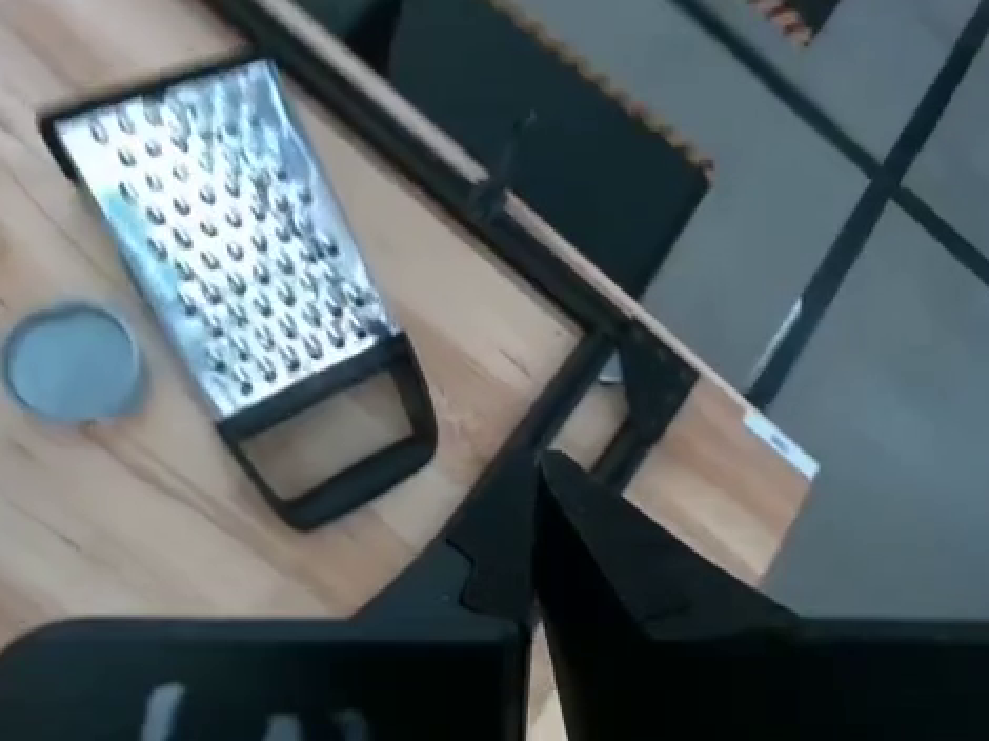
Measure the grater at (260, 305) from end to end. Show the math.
Actual span ≈ 24.3 cm
Endpoints: (150, 84), (360, 504)
Span in pixels = √((360 − 150)² + (504 − 84)²) = 470 px
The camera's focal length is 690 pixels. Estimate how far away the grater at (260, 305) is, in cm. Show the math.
Depth = focal length × actual span / span in pixels = 690 × 24.3 / 470 = 35.7 cm
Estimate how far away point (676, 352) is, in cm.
46.1
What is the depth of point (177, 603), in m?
0.365
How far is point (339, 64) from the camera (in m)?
0.456
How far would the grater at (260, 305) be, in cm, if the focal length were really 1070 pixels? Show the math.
Depth = focal length × actual span / span in pixels = 1070 × 24.3 / 470 = 55.3 cm
